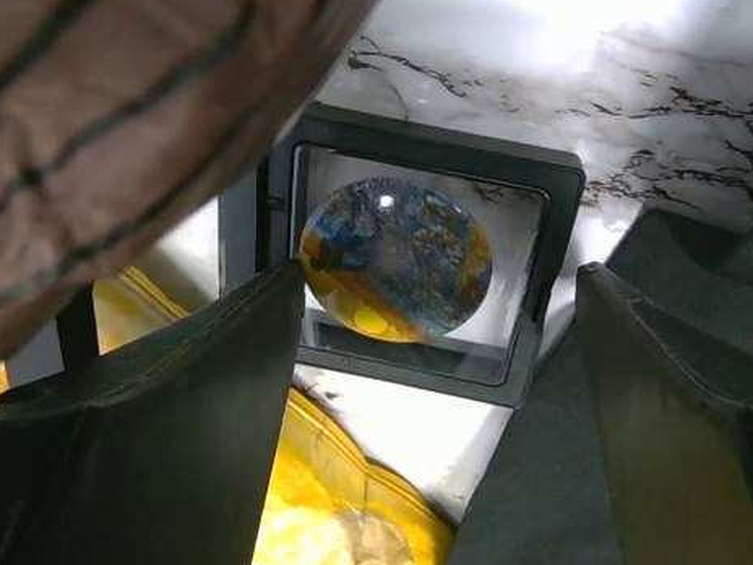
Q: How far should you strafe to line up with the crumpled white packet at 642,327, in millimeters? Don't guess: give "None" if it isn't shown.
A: None
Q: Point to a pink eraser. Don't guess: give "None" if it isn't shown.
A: None
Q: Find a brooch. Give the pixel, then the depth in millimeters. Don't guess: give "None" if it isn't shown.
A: 398,258, 140 mm
